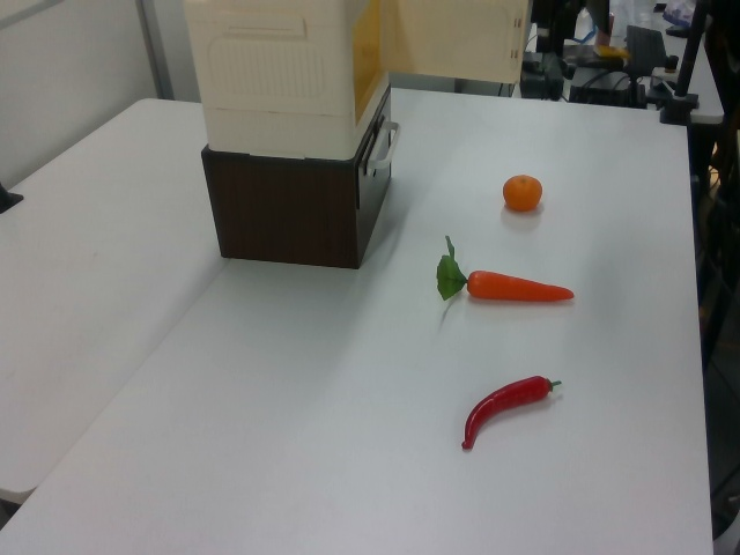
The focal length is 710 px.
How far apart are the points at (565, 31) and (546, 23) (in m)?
0.12
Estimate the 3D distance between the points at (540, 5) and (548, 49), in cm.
7.0
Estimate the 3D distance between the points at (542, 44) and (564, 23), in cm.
9.9
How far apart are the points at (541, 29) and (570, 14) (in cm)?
10.0
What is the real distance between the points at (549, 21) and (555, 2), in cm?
4.8
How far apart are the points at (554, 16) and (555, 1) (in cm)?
3.0
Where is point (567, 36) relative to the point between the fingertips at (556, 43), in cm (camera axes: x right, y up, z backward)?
2.4, 2.1, -2.9
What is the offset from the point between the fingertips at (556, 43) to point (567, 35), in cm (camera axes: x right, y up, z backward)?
2.4, 2.2, -2.8
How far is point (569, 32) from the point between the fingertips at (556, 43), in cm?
4.4
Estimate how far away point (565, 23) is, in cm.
111.6
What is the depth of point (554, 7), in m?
1.03
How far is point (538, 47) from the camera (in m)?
1.06
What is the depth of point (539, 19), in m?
1.02
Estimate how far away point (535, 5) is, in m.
1.01
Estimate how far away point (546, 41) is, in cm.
104.5
